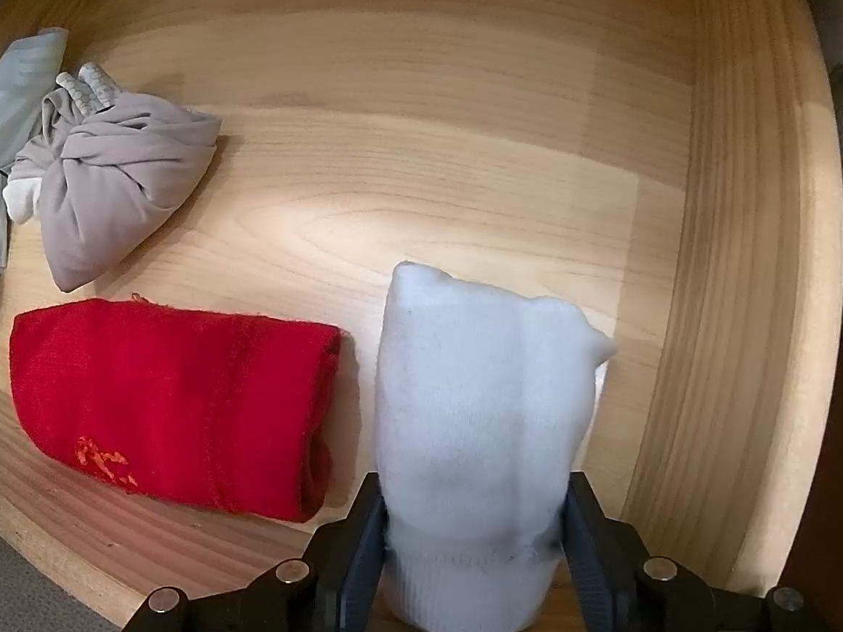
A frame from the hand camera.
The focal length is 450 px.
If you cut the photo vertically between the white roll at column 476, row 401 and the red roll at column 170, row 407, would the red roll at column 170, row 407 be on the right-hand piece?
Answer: no
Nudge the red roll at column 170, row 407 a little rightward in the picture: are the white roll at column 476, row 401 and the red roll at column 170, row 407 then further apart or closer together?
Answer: closer together
